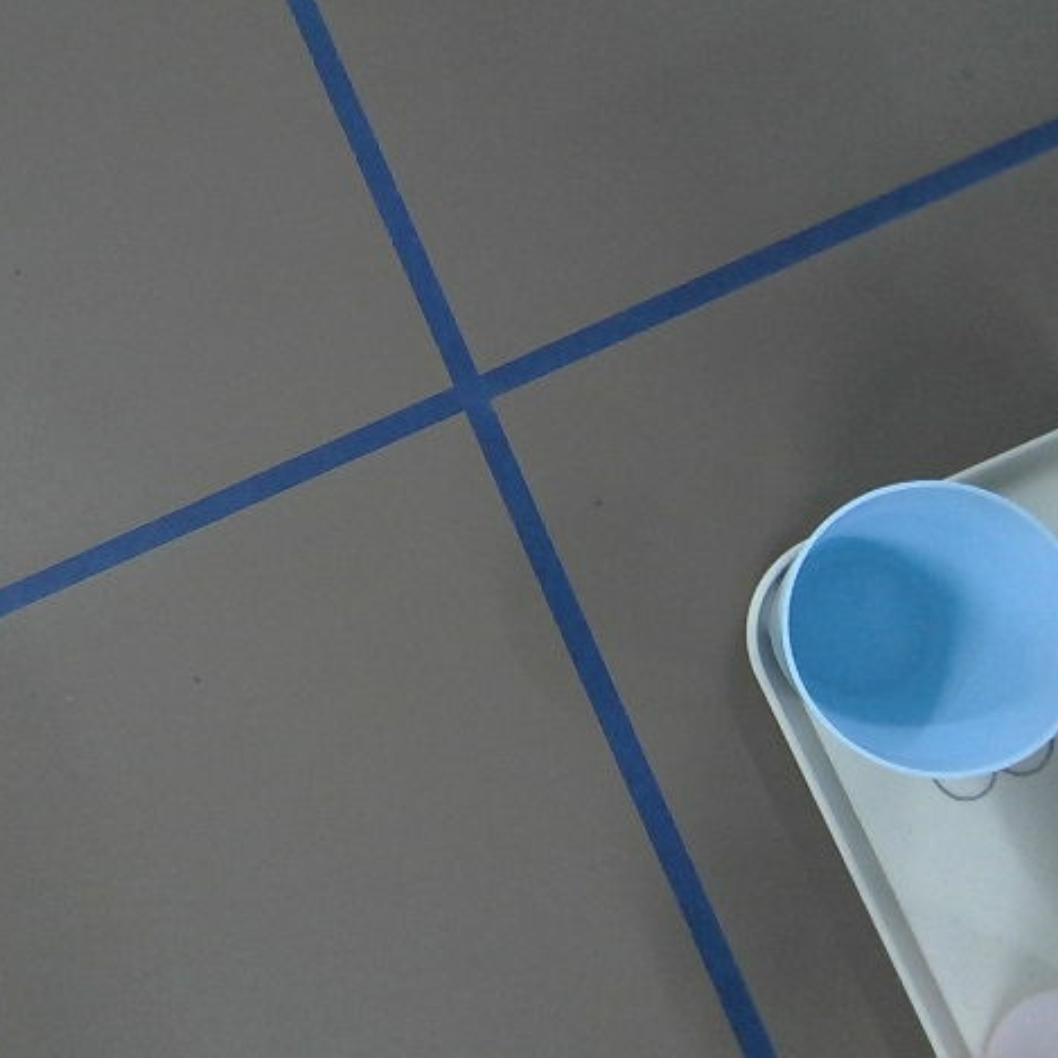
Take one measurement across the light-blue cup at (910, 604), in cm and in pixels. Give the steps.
Actual size ≈ 9.5 cm
Endpoints: (822, 527), (1056, 732)
Size in the image = √((1056 − 822)² + (732 − 527)²) = 311 px
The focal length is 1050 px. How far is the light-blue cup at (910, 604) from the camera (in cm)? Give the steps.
Depth = focal length × actual size / size in the image = 1050 × 9.5 / 311 = 32.1 cm
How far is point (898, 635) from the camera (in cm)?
34.5
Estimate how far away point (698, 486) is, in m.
0.37
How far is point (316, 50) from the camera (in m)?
0.40
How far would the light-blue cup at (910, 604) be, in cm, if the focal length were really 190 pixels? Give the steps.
Depth = focal length × actual size / size in the image = 190 × 9.5 / 311 = 5.8 cm
